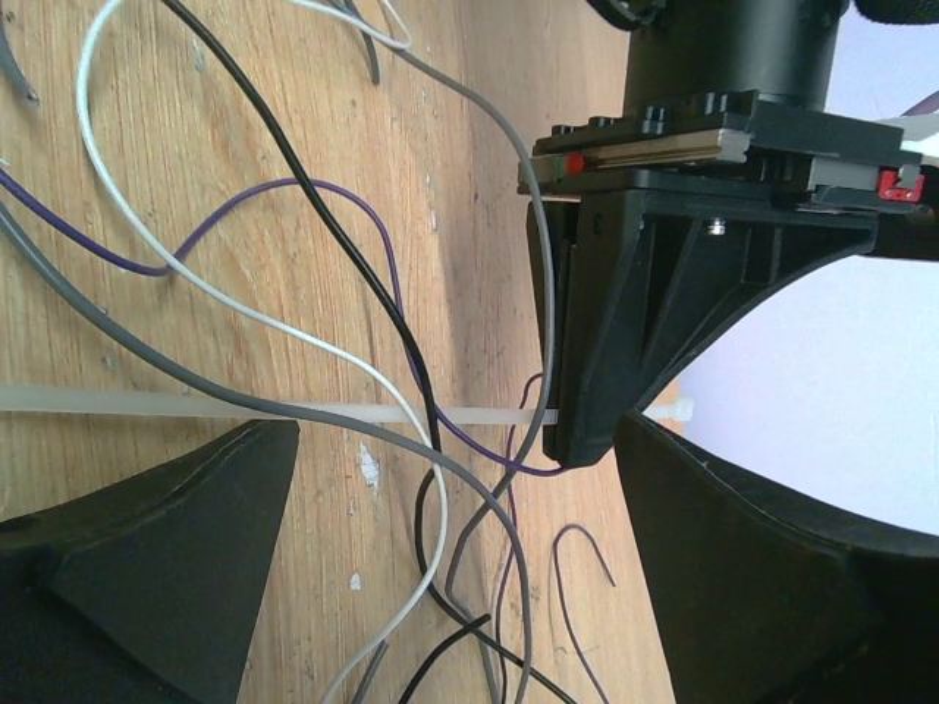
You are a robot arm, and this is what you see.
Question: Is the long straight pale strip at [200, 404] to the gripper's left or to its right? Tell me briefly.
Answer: Left, I think.

